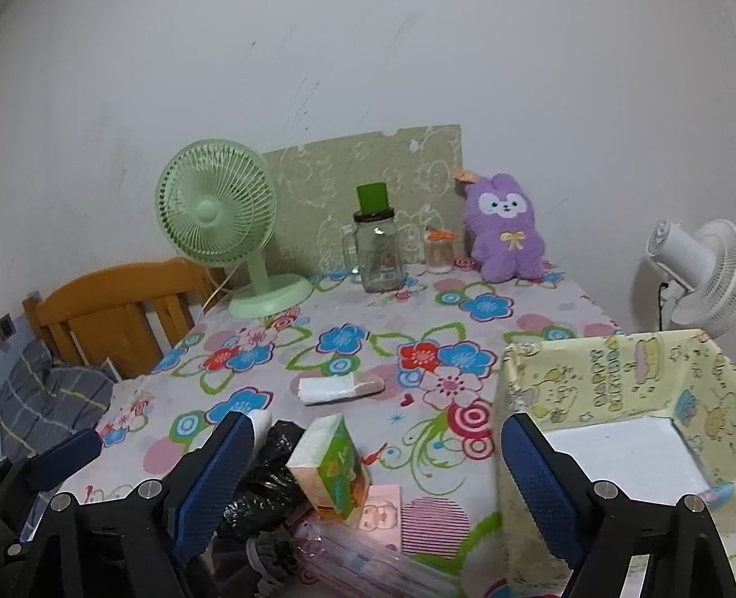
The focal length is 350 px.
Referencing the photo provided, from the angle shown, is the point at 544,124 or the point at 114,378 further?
the point at 114,378

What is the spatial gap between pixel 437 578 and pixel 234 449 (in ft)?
0.498

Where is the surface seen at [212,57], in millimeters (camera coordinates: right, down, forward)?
(-345, -543, 583)

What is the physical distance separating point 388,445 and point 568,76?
0.773 m

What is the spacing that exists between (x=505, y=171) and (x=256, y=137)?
52.5 centimetres

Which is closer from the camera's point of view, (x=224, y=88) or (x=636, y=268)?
(x=224, y=88)

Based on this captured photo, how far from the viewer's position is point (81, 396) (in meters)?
0.719

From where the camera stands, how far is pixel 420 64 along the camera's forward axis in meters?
0.578

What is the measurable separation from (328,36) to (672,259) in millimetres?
832

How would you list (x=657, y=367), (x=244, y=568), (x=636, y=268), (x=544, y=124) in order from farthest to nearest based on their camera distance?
1. (x=636, y=268)
2. (x=544, y=124)
3. (x=657, y=367)
4. (x=244, y=568)

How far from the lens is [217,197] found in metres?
0.485

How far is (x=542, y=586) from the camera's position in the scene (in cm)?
12.5

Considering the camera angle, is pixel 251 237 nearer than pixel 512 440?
No

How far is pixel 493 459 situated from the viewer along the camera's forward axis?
0.261m

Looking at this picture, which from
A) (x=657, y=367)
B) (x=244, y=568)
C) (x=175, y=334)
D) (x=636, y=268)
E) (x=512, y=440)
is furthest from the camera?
(x=175, y=334)

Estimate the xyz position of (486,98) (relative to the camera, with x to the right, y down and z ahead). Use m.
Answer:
(0.234, -0.409, 0.593)

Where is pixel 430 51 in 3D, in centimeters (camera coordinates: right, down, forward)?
(11.9, -49.7, 56.4)

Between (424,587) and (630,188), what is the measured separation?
86.2cm

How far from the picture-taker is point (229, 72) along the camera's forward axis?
59.9cm

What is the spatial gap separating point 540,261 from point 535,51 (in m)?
0.457

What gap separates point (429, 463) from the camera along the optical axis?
27.2cm

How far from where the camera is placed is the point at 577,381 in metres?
0.231

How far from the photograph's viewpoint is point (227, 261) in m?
0.564
